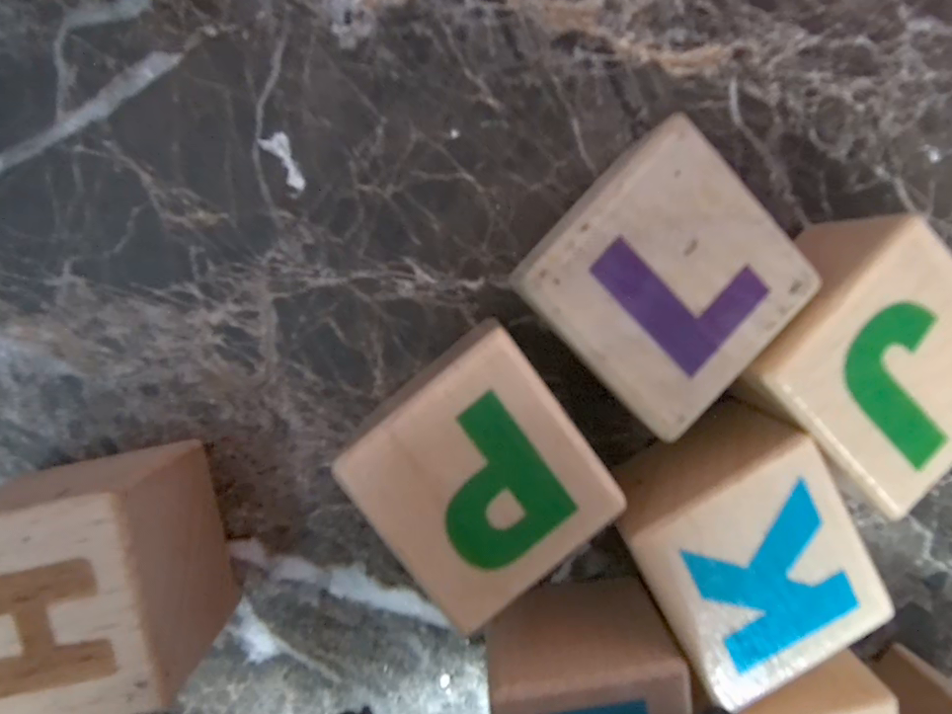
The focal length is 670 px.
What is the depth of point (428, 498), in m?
0.09
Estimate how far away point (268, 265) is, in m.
0.11
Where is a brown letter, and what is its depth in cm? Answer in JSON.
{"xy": [18, 595], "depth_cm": 8.7}
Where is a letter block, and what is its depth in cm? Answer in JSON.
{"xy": [670, 278], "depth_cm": 8.7}
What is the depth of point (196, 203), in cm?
11.1
